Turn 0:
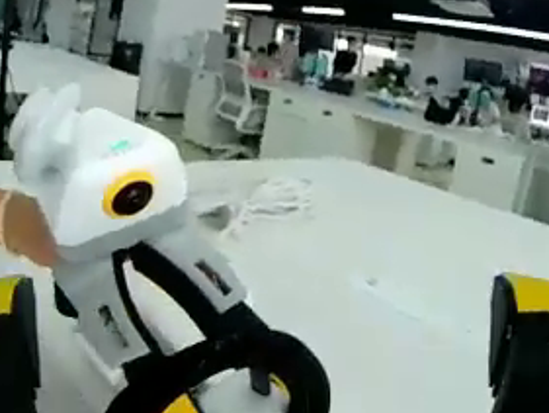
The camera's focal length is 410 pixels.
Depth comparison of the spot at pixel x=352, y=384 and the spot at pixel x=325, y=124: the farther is the spot at pixel x=325, y=124.
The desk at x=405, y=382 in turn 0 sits 33 cm from the camera.
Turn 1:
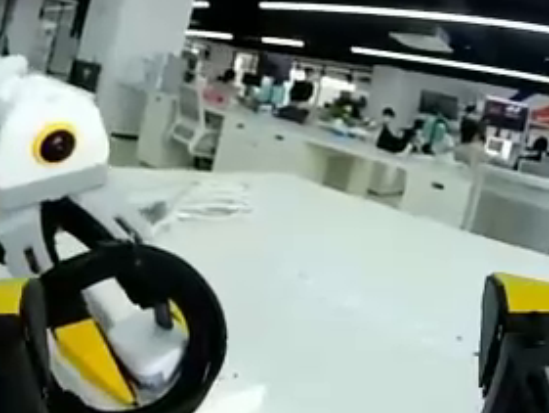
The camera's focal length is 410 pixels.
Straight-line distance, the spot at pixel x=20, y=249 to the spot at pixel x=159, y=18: 476 cm.
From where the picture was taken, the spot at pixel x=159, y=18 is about 428 cm away.
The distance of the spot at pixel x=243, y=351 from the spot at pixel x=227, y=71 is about 505 cm.
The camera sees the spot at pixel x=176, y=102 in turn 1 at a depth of 370 cm.
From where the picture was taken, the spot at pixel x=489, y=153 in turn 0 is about 208 cm away.
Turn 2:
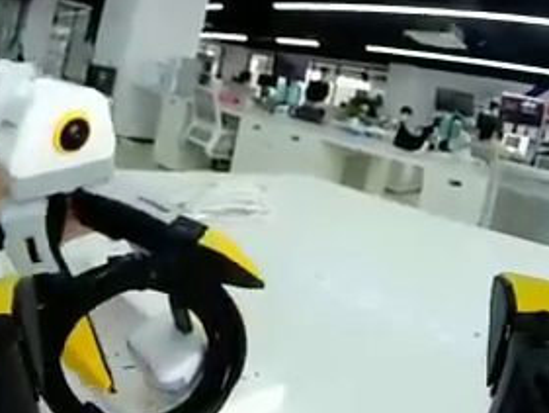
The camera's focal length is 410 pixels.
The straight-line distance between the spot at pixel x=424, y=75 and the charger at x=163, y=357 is 524 cm.
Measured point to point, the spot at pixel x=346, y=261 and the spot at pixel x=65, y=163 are 43 cm apart.
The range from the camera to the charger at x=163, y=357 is 19 cm.
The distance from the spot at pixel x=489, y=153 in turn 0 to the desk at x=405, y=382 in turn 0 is 210 cm.
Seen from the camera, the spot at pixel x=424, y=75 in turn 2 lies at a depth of 476 cm.
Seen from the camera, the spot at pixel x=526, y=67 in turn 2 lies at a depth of 442 cm.
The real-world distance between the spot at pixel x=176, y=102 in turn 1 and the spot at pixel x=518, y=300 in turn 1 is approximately 386 cm.
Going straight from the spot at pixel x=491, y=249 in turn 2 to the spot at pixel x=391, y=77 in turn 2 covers 453 cm.
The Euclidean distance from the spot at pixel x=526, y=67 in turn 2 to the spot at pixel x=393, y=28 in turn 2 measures 188 cm.
